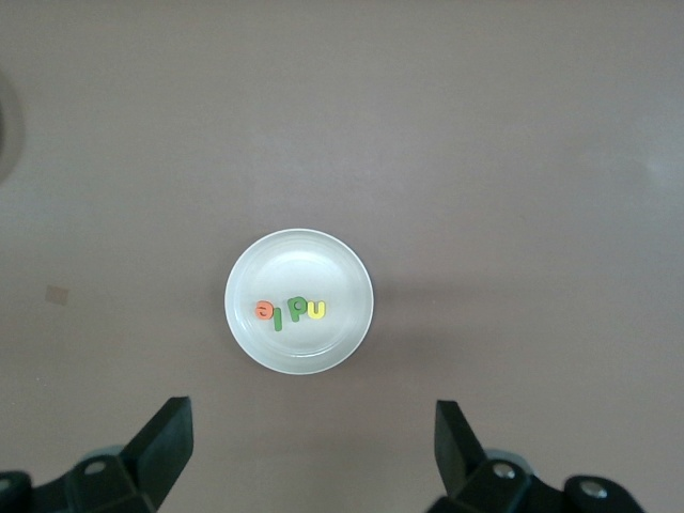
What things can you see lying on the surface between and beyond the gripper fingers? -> A plate, colourful letters, a small tan patch
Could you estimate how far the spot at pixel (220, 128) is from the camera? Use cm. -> 56 centimeters
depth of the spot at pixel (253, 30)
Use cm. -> 54 centimeters
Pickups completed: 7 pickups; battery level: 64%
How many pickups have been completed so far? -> 7 pickups
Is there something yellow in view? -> Yes, a yellow letter
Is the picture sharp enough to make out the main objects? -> Yes, it's fairly sharp
